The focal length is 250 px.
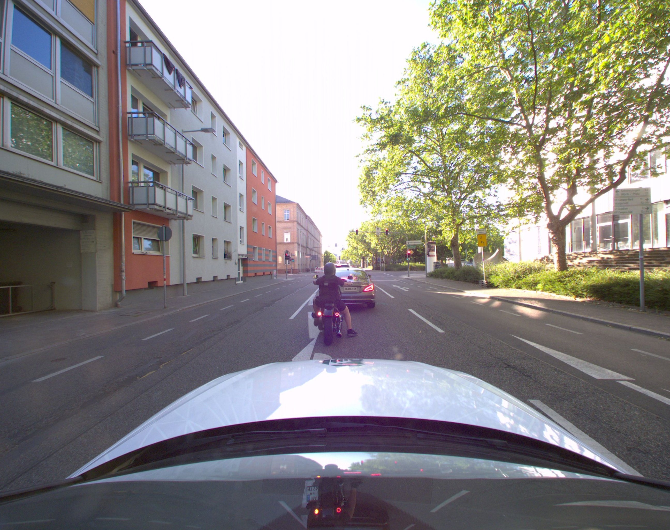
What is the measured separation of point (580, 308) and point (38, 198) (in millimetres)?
16606

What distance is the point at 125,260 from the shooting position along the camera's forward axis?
9.79 meters

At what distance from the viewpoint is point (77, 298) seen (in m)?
9.04

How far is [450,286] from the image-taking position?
16.6 metres

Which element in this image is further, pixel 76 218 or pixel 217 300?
pixel 217 300

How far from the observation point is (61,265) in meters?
9.06

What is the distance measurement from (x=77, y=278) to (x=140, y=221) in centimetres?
296

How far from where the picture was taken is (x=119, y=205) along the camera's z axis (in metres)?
8.67

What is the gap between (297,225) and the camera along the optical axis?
49808 mm

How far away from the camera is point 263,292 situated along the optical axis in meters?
15.3

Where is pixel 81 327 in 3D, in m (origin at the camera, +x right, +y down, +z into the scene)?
(-7.12, 1.73, 6.92)

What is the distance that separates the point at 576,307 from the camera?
810 centimetres

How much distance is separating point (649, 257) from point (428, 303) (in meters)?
14.1

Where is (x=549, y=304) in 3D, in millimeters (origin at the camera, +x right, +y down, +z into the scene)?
(7434, 1429, 8877)

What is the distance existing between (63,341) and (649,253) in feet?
81.8

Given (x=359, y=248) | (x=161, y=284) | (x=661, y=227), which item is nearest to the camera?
(x=161, y=284)

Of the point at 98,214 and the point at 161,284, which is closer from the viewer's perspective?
the point at 98,214

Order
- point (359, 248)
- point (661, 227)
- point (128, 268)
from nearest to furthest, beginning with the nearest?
point (128, 268), point (661, 227), point (359, 248)

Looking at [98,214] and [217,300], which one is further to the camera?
[217,300]

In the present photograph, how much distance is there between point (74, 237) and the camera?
9.05m

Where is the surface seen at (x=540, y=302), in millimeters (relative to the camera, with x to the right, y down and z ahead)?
(7374, 1424, 9186)

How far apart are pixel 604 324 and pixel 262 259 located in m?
24.9

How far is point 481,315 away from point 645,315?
13.2 ft
